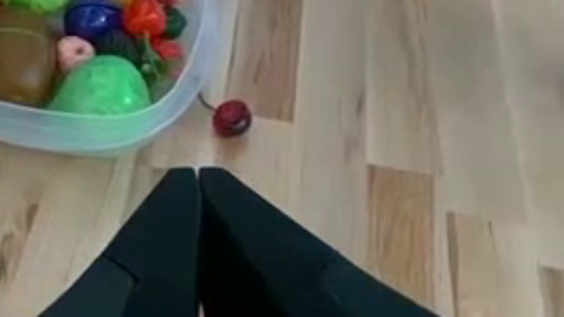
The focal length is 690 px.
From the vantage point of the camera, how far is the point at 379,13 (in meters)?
0.489

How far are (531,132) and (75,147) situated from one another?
27.5 cm

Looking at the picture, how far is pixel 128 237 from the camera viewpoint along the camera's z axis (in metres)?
0.079

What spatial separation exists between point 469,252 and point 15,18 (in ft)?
0.905

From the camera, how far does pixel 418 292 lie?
379 millimetres

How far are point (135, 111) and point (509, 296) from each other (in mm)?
213

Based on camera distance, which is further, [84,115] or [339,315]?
[84,115]

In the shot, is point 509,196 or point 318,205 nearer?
point 318,205

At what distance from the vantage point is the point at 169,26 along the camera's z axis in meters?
0.392

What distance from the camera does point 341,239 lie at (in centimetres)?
38.5

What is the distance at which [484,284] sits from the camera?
1.281 ft

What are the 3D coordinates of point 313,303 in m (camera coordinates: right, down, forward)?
(0.003, 0.013, 0.068)

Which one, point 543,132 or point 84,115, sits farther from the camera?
point 543,132

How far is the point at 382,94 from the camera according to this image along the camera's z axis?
44.8cm

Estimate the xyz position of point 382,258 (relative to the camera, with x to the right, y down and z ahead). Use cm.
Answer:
(4.9, 5.1, 38.5)

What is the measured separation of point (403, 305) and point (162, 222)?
3.0 cm

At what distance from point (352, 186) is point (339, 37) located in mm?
113

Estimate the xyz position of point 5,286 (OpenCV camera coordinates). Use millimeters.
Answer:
(-135, 64, 327)

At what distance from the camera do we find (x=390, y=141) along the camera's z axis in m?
0.429

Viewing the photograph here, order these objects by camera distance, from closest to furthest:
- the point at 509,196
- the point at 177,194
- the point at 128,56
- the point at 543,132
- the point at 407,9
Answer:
the point at 177,194, the point at 128,56, the point at 509,196, the point at 543,132, the point at 407,9

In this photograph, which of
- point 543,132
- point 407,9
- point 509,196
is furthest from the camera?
point 407,9

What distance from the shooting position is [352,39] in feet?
1.537

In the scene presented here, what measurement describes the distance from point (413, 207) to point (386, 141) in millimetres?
44
